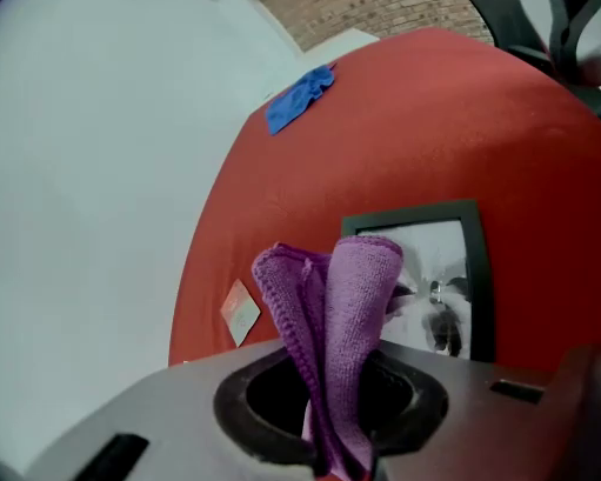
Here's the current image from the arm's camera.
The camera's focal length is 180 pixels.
Find which of the cloth at pixel 349,295 and the spot at 332,84 lies farther from the camera. Not visible? Then just say "N/A". spot at 332,84
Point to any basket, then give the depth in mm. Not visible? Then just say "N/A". N/A
depth of the spot at 308,298
[mm] Number only. 84
